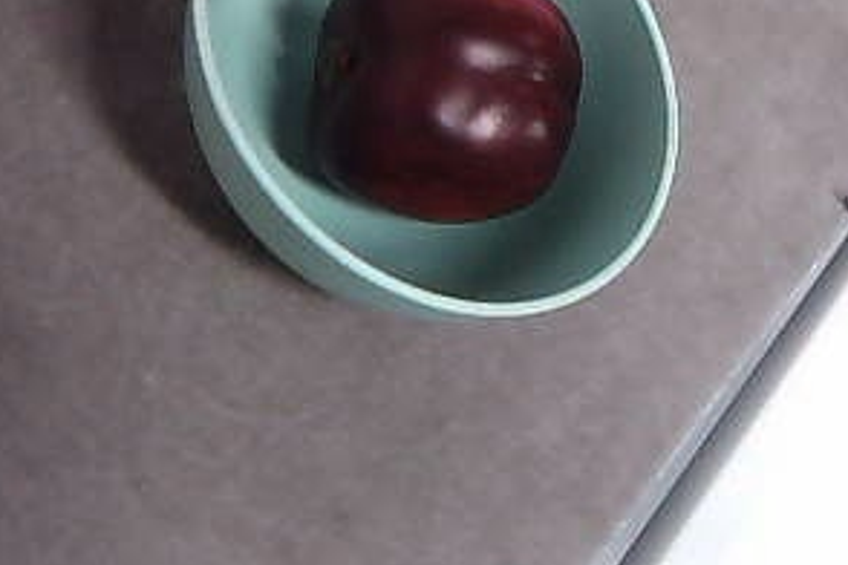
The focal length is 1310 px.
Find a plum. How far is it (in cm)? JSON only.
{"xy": [451, 90], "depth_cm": 29.0}
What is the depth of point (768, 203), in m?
0.415
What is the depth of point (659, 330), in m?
0.379
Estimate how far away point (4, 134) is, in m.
0.291
